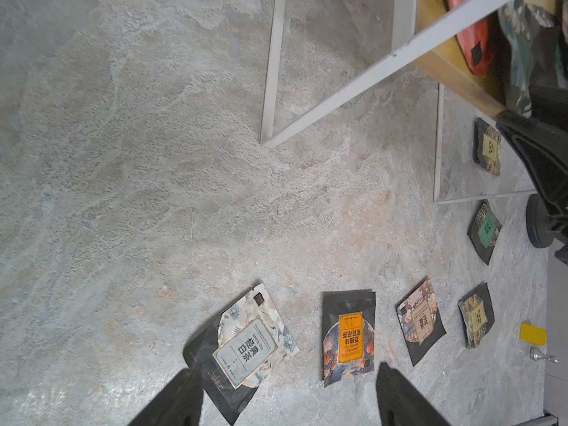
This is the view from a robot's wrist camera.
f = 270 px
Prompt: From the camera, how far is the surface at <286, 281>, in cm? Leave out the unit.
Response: 26.5

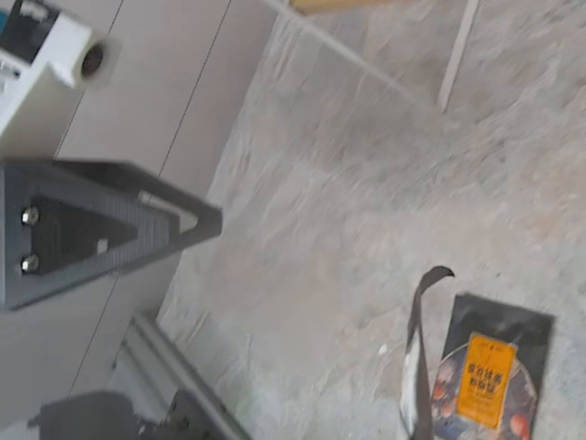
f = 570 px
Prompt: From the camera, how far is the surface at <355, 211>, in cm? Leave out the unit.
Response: 53.9

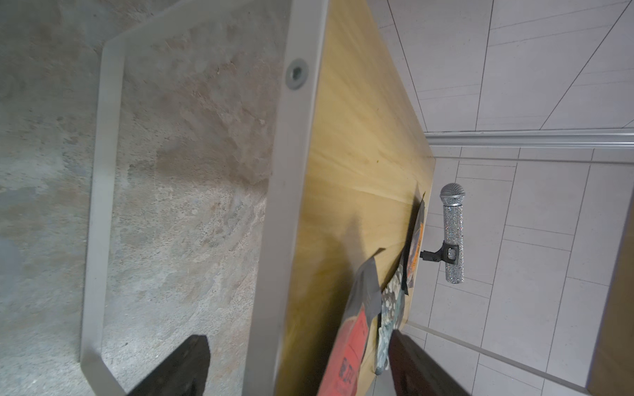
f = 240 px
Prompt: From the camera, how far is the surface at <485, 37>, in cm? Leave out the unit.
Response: 39.3

